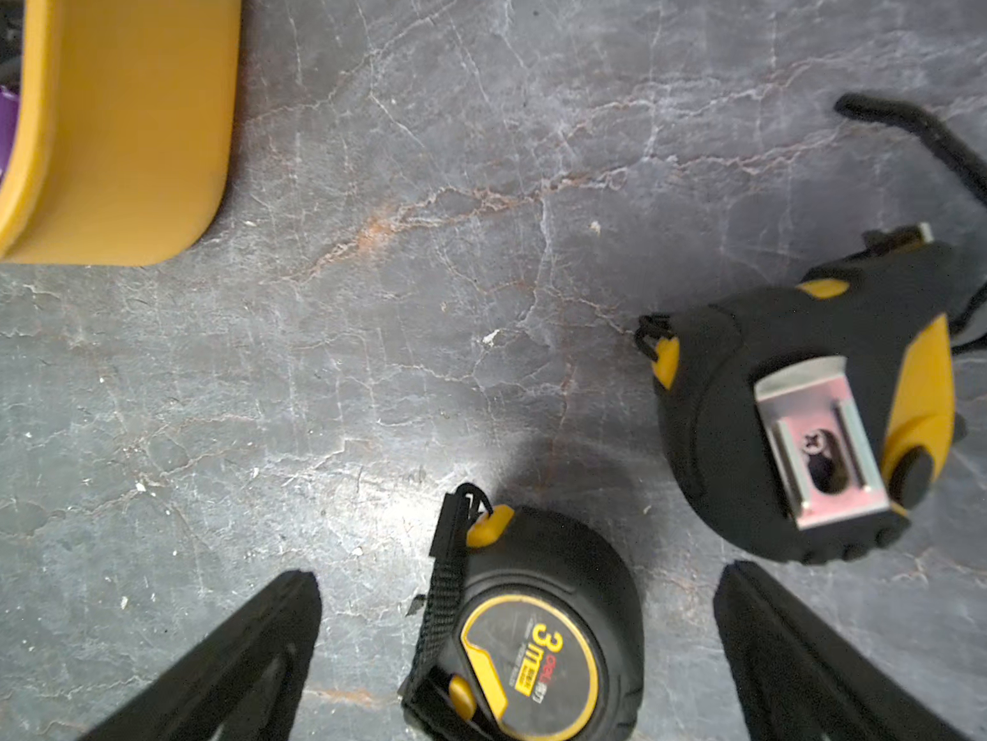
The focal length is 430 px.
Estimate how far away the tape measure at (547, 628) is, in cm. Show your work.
Physical size ≈ 5.8 cm
Edges: (431, 608), (643, 646)
Size in the image = √((643 − 431)² + (646 − 608)²) = 215 px
Depth = focal length × physical size / size in the image = 430 × 5.8 / 215 = 11.6 cm
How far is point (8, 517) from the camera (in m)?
0.214
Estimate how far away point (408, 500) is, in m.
0.159
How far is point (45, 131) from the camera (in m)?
0.107
